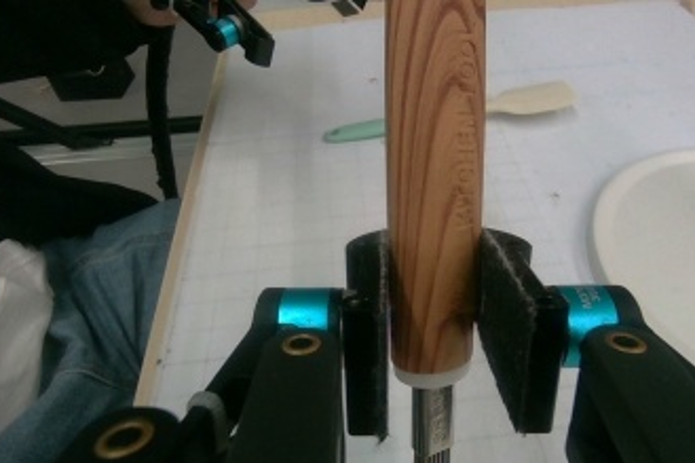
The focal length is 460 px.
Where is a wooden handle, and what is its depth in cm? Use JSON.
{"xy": [434, 26], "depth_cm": 8.7}
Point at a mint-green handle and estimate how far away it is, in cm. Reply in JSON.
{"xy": [368, 130], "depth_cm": 37.0}
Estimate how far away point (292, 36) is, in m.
0.495
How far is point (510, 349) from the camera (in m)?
0.085
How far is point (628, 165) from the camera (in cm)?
33.9
